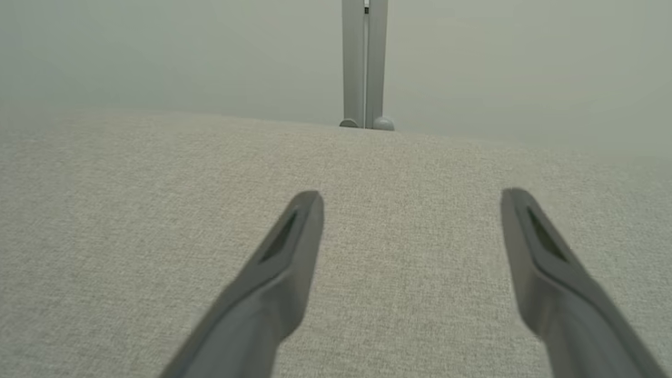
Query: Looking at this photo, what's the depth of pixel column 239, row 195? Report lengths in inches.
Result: 14.5 inches
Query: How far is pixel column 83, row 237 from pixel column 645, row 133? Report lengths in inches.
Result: 32.8 inches
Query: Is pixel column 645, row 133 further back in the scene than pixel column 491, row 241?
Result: yes
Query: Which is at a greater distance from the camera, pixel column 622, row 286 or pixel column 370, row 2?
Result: pixel column 370, row 2
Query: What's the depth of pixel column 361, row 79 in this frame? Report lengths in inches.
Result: 31.4 inches
